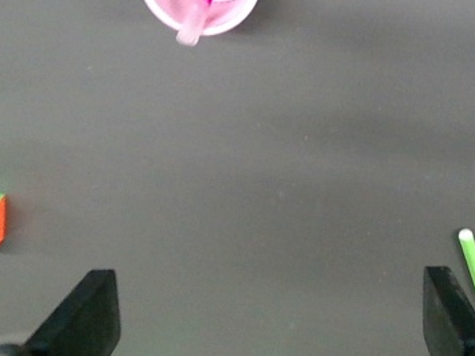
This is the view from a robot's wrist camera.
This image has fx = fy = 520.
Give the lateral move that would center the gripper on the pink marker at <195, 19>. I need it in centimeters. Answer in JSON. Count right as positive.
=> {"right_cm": -7.3}
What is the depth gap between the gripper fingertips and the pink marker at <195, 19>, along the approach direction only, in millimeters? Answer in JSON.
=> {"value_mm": 238}
